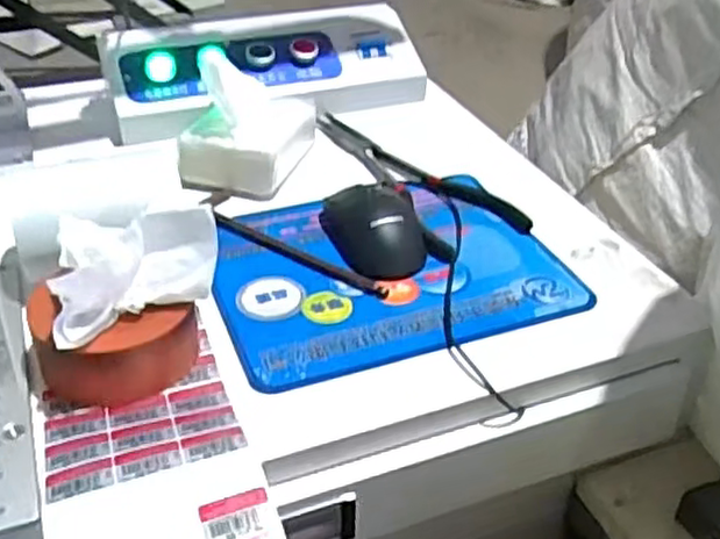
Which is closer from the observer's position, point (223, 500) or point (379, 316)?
point (223, 500)

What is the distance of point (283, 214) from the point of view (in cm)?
65.7

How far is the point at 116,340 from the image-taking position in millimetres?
469

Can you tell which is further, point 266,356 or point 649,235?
point 649,235

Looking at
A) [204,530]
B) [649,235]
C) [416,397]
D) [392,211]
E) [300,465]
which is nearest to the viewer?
[204,530]

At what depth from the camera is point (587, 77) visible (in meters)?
0.975

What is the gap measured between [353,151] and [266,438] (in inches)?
14.43

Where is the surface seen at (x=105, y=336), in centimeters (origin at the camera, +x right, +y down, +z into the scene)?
(-14.9, 3.9, 46.8)

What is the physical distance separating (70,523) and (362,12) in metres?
0.628

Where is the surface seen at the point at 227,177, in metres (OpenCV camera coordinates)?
(-0.112, -0.078, 0.673)

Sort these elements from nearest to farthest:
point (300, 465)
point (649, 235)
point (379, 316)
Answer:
point (300, 465) → point (379, 316) → point (649, 235)

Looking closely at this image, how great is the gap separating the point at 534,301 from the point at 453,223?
10.9 cm

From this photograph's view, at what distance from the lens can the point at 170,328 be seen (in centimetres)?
48.5

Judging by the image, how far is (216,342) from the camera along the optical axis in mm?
534

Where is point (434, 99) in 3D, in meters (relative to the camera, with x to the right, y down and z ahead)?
(0.080, -0.184, 0.857)

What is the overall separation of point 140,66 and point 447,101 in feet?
1.034

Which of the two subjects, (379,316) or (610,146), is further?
(610,146)

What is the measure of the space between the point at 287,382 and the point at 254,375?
0.074 feet

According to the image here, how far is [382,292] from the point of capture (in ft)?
1.870

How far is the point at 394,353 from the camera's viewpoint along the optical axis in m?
0.524

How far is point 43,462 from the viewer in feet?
1.450

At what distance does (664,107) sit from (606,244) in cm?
32.3

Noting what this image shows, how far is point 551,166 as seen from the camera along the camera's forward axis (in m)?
0.990
